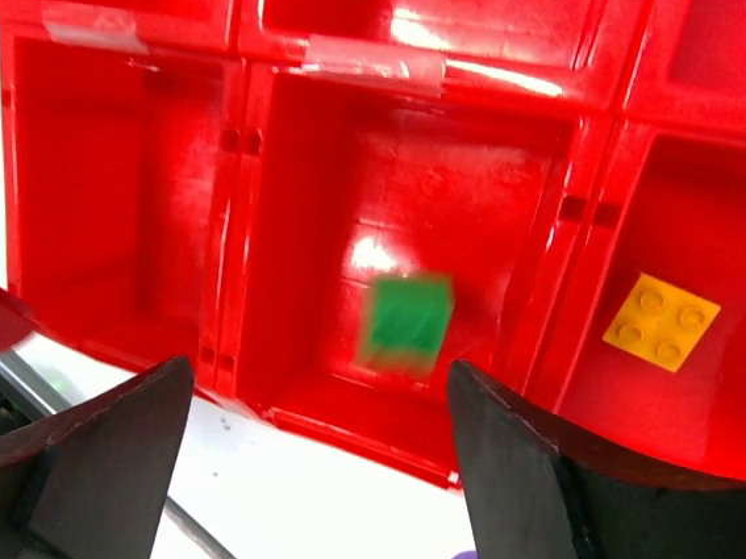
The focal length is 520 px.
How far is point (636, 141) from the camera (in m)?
0.14
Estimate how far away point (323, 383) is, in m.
0.28
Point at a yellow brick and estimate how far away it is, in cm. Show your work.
Pixel: (661, 322)
Endpoints: (624, 304), (698, 341)
Size in pixels = √((698 − 624)² + (341 − 304)²) = 83 px
Real size ≈ 3.2 cm
Depth = focal length × real size ÷ size in pixels = 520 × 3.2 ÷ 83 = 20.0 cm
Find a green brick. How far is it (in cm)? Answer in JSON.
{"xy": [407, 322], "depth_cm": 22.2}
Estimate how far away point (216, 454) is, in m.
0.34
